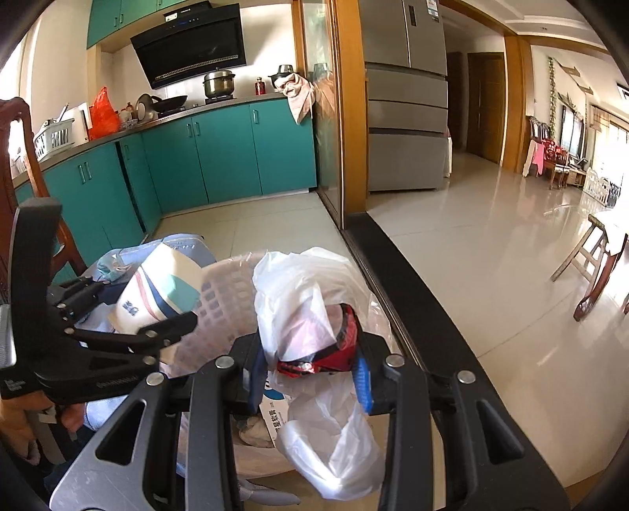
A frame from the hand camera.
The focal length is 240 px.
What margin of depth does the spot at pixel [170, 335] have over the spot at pixel [231, 362]?
=> 6 centimeters.
Can you tell me which is farther away, the spot at pixel [261, 61] or the spot at pixel [491, 250]?
=> The spot at pixel [261, 61].
Give me the range from the camera to the spot at pixel [188, 68].
=> 138 centimeters.
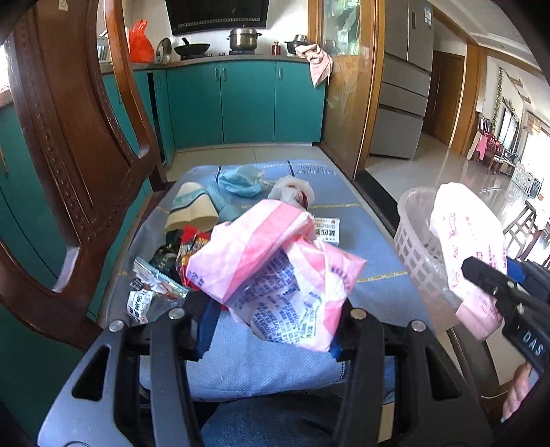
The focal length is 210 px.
Can you tell me which is farther away, the spot at pixel [163, 68] or the spot at pixel [193, 173]?
=> The spot at pixel [163, 68].
Give me the range from the camera to the spot at pixel [179, 166].
=> 143 centimeters.
